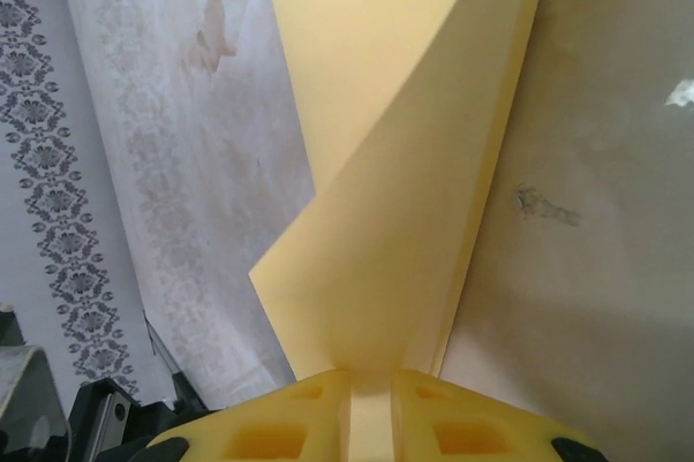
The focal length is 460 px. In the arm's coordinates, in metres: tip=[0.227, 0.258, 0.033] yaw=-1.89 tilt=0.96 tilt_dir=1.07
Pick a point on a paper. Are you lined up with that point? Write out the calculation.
Paper: at (406, 33)
Where the gripper would land if lowered straight down: (444, 356)
Offset right in the image: about -0.014 m
Offset up in the image: about 0.071 m
Image right, in the arm's axes = (cos(yaw), sin(yaw)) = (cos(-1.89), sin(-1.89)) = (-0.314, -0.949)
Image up, in the arm's axes = (-sin(yaw), cos(yaw)) = (0.949, -0.314)
Move = offset right * image right + offset up * image up = -0.014 * (-0.314, -0.949) + 0.071 * (0.949, -0.314) = (0.072, -0.009) m
Goal = tip + move = (0.227, 0.258) + (0.072, -0.009) = (0.299, 0.249) m
Length of the move = sqrt(0.072^2 + (-0.009)^2) = 0.073 m
Lined up (within 0.02 m)? 0.073 >= 0.02, so no
